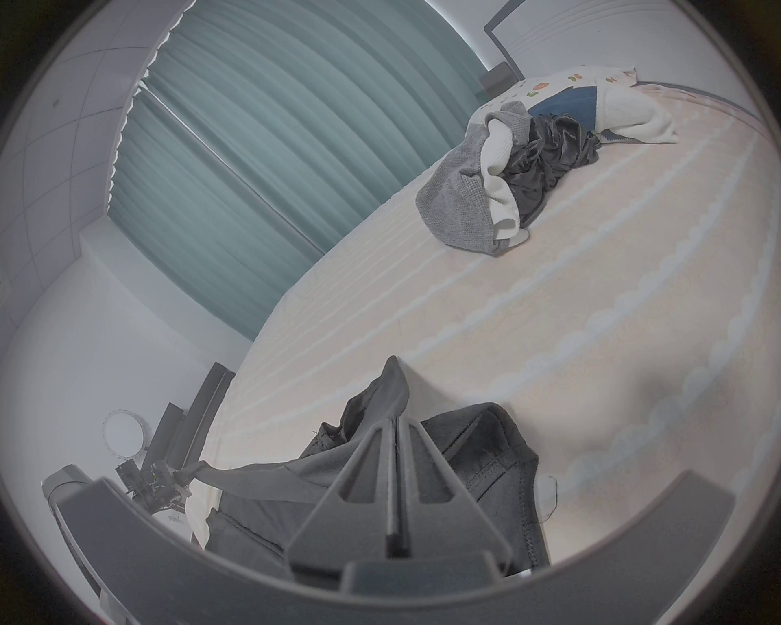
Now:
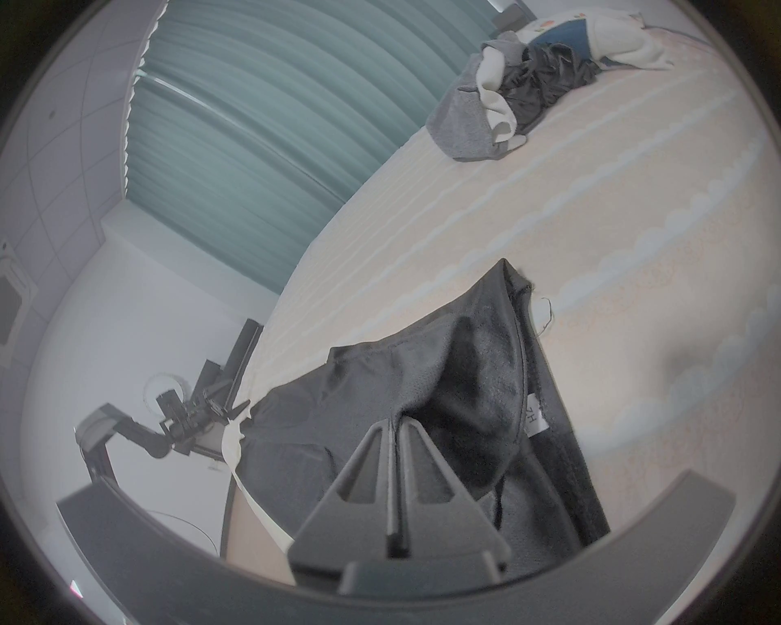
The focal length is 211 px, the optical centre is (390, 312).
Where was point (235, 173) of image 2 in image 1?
[216, 211]
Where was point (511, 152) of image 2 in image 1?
[512, 249]
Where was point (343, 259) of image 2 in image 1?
[318, 335]
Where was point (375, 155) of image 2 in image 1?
[357, 209]
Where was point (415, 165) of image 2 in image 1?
[398, 234]
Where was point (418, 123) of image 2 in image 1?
[400, 180]
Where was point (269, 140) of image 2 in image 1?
[253, 183]
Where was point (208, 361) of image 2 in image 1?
[170, 405]
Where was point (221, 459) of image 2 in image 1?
[183, 510]
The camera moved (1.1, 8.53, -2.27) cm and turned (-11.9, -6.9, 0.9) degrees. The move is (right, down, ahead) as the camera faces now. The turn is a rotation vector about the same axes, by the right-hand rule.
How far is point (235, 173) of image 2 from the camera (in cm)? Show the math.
In image 1: (216, 211)
Lens distortion: too large to triangulate
Depth by eye ~ 132.1 cm
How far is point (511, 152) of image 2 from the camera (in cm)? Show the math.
In image 1: (512, 249)
Lens distortion: too large to triangulate
Depth by eye ~ 20.3 cm
